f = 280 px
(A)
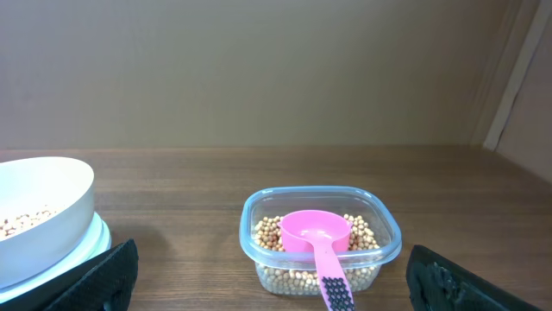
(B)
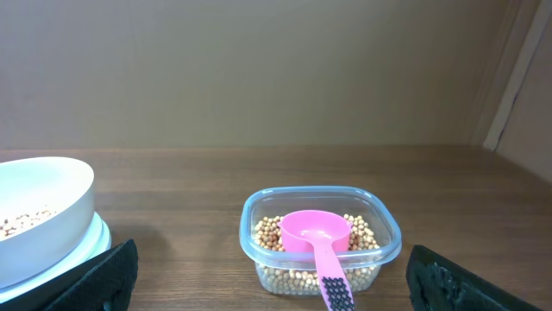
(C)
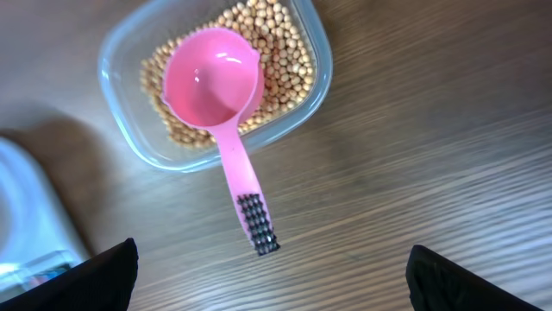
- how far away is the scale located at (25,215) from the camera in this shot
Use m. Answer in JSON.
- {"estimate_m": 0.287}
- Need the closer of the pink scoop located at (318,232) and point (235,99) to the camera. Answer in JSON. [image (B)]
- {"estimate": "pink scoop located at (318,232)"}
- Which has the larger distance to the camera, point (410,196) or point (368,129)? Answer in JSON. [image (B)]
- {"estimate": "point (368,129)"}
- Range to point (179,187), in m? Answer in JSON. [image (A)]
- {"estimate_m": 0.478}
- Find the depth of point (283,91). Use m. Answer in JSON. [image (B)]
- {"estimate_m": 0.585}
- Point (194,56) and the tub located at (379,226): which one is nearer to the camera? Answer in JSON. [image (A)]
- {"estimate": "tub located at (379,226)"}
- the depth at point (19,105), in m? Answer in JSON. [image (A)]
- {"estimate_m": 0.566}
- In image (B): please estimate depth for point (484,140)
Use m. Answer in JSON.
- {"estimate_m": 0.660}
